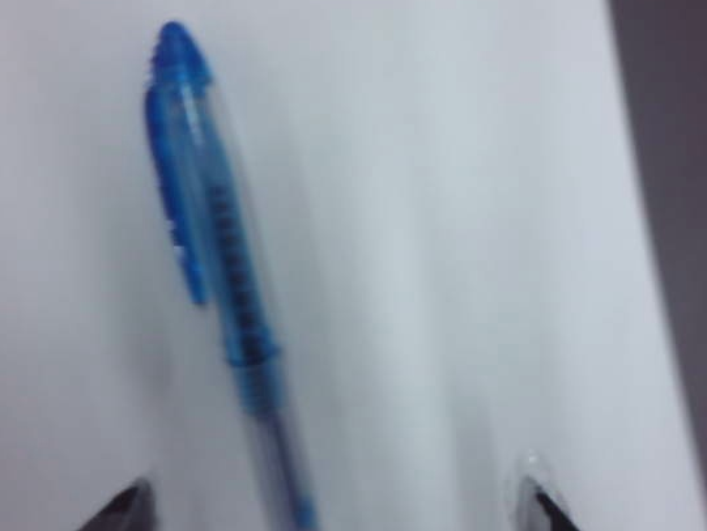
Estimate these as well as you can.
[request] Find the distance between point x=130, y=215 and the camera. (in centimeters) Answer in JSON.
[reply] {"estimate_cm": 13.1}
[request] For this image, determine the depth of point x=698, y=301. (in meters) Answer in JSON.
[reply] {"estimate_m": 0.166}
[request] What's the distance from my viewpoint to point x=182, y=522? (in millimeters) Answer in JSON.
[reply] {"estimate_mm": 144}
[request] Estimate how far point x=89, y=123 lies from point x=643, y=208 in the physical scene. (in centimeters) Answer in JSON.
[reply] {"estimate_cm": 13.7}
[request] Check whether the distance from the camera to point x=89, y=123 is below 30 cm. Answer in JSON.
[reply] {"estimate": true}
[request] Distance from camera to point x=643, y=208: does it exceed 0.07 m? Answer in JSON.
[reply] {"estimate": true}
